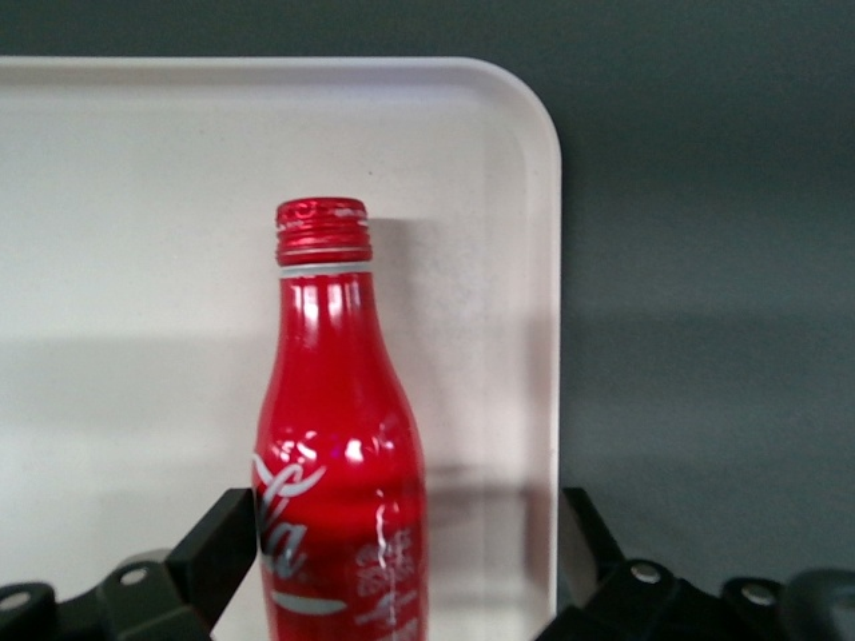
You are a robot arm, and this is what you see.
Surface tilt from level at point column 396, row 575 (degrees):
39 degrees
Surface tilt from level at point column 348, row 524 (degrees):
8 degrees
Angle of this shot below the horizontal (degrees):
86 degrees
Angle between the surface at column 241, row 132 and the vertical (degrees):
90 degrees
